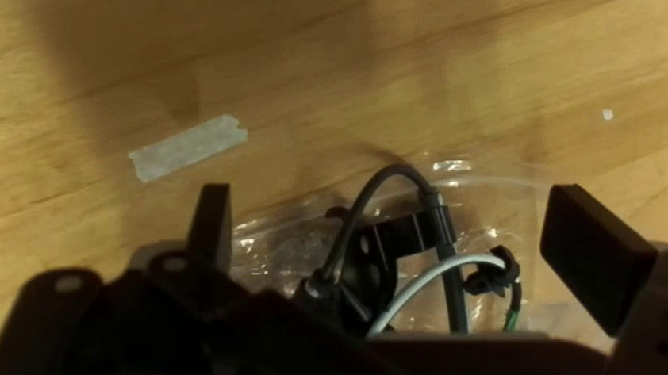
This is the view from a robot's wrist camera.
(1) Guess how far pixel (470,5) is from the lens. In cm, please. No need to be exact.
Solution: 23 cm
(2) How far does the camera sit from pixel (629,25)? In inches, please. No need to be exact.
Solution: 10 in
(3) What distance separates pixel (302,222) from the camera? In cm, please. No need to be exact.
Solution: 24 cm
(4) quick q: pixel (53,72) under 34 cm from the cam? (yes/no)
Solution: yes
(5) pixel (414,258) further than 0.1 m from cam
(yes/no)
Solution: yes
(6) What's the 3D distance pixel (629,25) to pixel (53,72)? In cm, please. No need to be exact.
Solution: 23 cm
